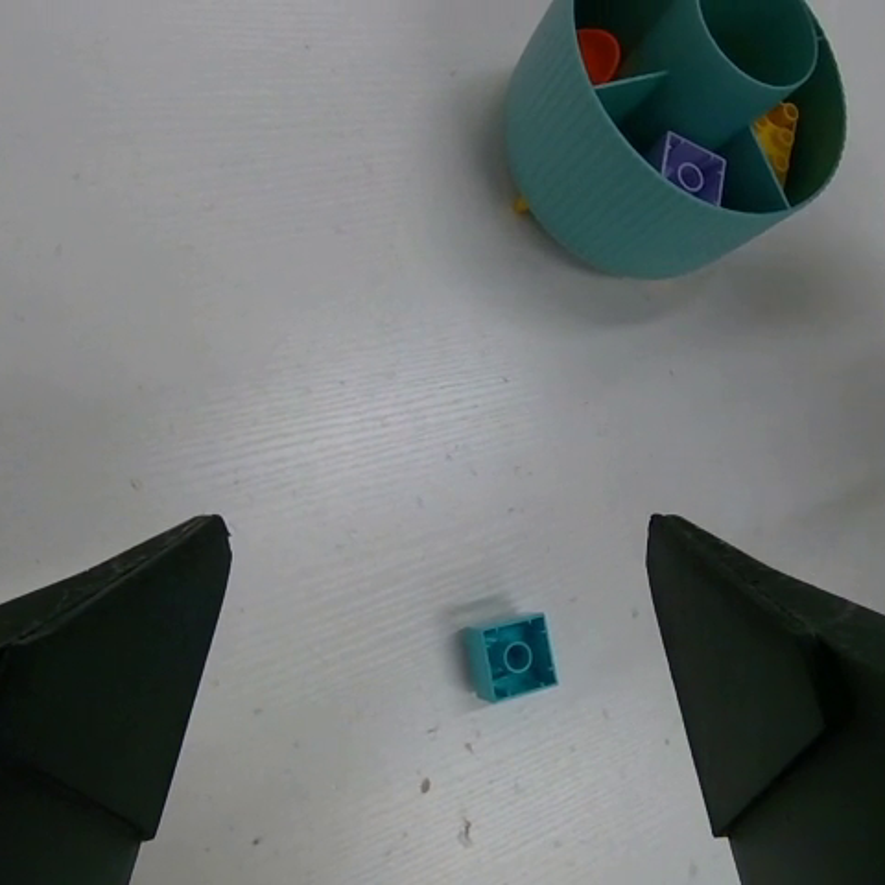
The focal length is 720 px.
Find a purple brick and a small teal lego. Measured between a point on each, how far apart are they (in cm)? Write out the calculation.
Purple brick: at (683, 161), depth ~ 32.3 cm
Small teal lego: at (511, 653), depth ~ 32.0 cm
Gap in the image plane ~ 23.3 cm
Depth gap = 32.3 - 32.0 = 0.3 cm
Straight-line distance = sqrt(gap in the image plane**2 + depth gap**2) = sqrt(23.3**2 + 0.3**2) = 23.3 cm
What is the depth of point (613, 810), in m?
0.33
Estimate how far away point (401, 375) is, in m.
0.34
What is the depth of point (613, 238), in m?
0.33
